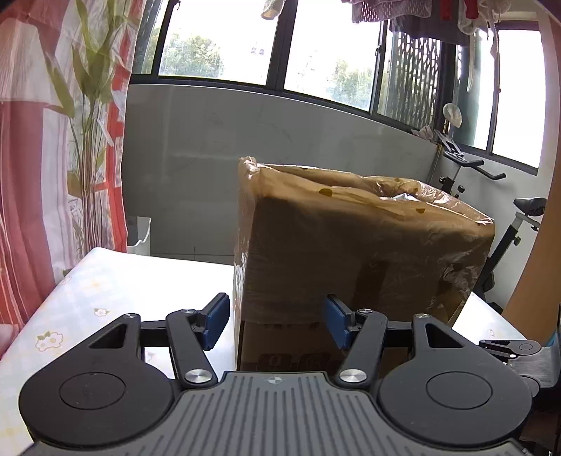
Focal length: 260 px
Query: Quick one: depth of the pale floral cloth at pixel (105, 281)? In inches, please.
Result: 15.1 inches
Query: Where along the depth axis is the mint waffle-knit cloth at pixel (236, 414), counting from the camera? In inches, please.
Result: Not in view
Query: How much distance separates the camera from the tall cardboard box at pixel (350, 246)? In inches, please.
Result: 8.2 inches
